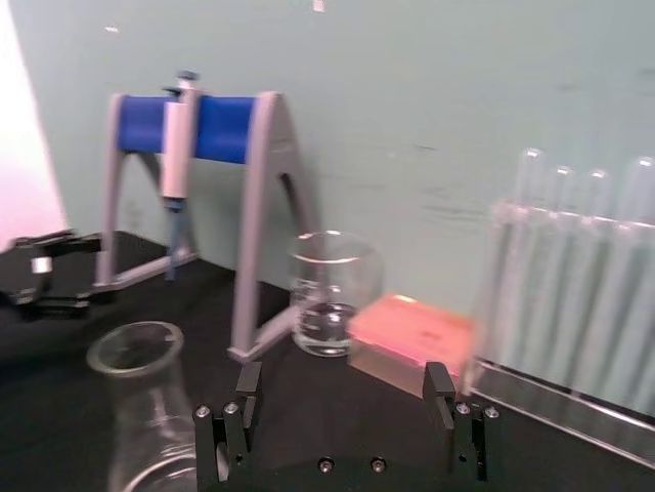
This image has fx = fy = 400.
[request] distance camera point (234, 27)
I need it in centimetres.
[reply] 50.5
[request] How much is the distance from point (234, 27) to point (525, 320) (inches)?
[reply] 18.9
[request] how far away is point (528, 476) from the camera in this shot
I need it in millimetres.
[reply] 303
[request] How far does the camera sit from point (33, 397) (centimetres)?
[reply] 38.4
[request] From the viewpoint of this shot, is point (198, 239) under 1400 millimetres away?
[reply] Yes
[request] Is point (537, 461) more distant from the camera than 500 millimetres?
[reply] No
